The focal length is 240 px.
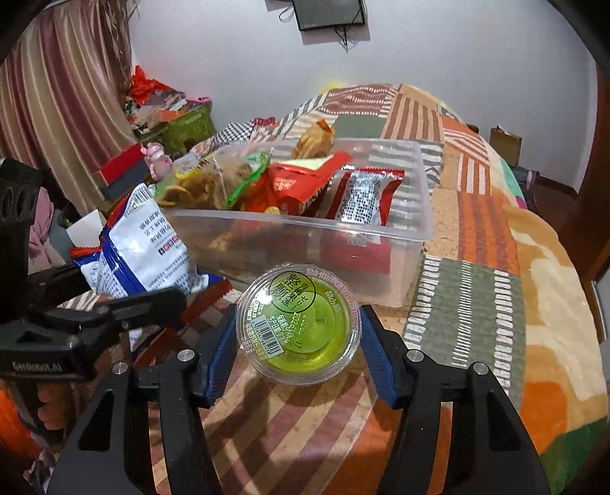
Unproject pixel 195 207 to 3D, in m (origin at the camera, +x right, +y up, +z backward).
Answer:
(-0.087, 0.038, -0.184)

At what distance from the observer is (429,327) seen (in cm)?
13.7

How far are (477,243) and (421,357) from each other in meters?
0.18

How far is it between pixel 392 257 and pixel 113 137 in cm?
200.6

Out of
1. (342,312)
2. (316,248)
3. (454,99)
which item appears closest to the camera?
(342,312)

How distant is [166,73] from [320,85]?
1.35 meters

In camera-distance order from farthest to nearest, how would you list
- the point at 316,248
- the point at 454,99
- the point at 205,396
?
the point at 454,99 → the point at 316,248 → the point at 205,396

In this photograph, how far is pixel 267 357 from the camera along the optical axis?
101 mm

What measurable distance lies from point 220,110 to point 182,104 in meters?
0.32

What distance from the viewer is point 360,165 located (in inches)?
9.84

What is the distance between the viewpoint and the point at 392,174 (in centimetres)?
19.6

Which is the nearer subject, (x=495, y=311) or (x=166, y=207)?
(x=495, y=311)

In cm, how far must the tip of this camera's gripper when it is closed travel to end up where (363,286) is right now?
5.2

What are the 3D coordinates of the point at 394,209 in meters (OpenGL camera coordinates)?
(0.107, 0.048, -0.245)

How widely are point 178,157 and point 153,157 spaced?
0.55 metres

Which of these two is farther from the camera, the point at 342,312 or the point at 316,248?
the point at 316,248

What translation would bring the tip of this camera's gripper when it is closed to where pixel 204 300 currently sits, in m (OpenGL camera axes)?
(-0.061, 0.006, -0.011)

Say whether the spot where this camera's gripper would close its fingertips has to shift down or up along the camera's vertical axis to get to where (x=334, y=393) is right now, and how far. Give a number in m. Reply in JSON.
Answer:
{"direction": "down", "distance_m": 0.045}

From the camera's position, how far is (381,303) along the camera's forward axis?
0.16 meters

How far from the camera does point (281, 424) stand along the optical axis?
4.21 inches

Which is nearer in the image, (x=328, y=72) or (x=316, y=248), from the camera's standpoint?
(x=316, y=248)

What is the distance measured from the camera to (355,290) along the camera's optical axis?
161 millimetres

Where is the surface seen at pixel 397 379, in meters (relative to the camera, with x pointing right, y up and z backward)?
(0.033, -0.043, -0.066)

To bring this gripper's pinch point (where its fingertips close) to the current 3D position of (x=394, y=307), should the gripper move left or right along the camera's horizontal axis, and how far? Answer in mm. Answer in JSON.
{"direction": "right", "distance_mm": 68}

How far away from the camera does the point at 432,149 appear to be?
0.32 metres

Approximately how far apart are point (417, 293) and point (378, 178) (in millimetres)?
100

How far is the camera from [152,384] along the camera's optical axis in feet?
0.20
